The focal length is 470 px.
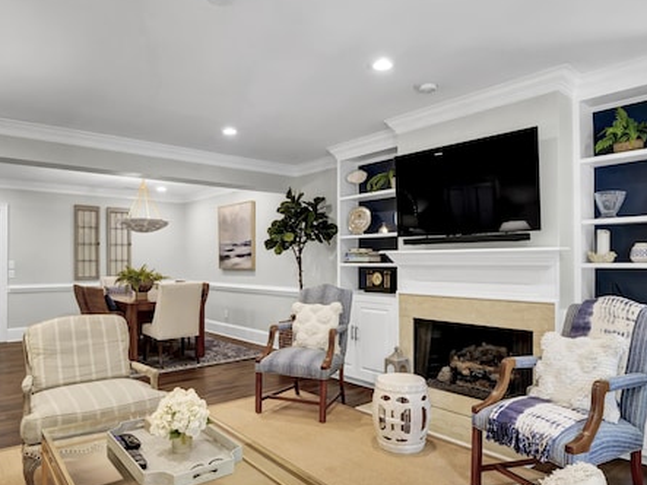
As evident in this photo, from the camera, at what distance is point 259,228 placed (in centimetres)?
688

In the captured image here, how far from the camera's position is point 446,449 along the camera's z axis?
119 inches

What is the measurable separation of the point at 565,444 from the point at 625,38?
2181 millimetres

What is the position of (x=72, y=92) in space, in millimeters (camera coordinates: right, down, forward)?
(-1744, -1034, 3357)

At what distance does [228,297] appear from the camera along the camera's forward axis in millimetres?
7445

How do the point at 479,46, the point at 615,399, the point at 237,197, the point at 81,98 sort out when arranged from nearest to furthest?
1. the point at 615,399
2. the point at 479,46
3. the point at 81,98
4. the point at 237,197

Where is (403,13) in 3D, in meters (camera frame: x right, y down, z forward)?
(0.39, -1.11, 2.38)

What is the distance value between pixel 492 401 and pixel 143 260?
720cm

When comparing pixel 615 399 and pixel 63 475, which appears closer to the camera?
pixel 63 475

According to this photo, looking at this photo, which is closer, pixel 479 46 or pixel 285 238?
pixel 479 46

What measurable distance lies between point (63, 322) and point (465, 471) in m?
2.57

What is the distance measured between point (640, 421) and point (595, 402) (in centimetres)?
44

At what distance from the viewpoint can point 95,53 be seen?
9.08ft

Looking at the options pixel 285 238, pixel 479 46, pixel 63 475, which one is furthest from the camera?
pixel 285 238

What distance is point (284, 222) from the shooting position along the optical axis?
17.3 feet

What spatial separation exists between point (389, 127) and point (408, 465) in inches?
110

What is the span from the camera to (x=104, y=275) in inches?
312

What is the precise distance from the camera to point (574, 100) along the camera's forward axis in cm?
325

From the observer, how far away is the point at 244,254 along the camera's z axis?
7079mm

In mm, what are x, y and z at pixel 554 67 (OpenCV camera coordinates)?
(1441, -1085, 3013)

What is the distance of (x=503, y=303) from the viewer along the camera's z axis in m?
3.32

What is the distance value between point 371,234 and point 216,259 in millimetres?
3772

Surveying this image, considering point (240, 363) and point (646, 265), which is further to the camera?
point (240, 363)
